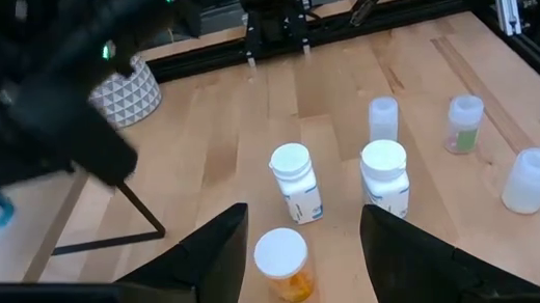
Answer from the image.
the white cap at column 284, row 265 camera range:
11 inches
viewer distance to the point at column 218, row 287:
3 inches
direct distance the white cap at column 284, row 265–the point at column 342, row 256:
3 inches
the point at column 342, row 256 depth (from camera):
13 inches
the point at column 93, row 271 depth:
16 inches
closer to viewer the point at column 68, row 236 vs the point at column 298, row 259:
The point at column 298, row 259
the point at column 492, row 197-the point at column 372, row 95 closer to camera:
The point at column 492, row 197
